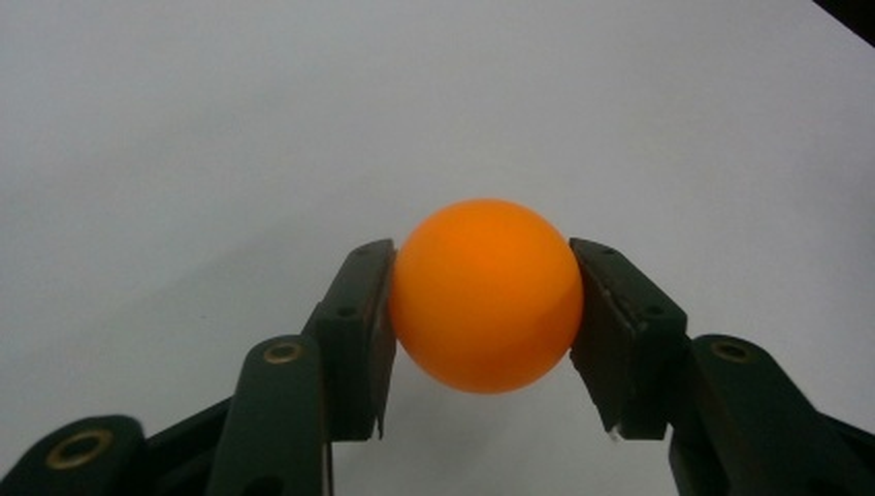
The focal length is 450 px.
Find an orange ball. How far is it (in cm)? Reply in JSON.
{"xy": [488, 284], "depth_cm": 6.9}
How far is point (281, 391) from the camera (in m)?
0.059
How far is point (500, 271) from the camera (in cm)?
7.0
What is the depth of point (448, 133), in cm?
20.4
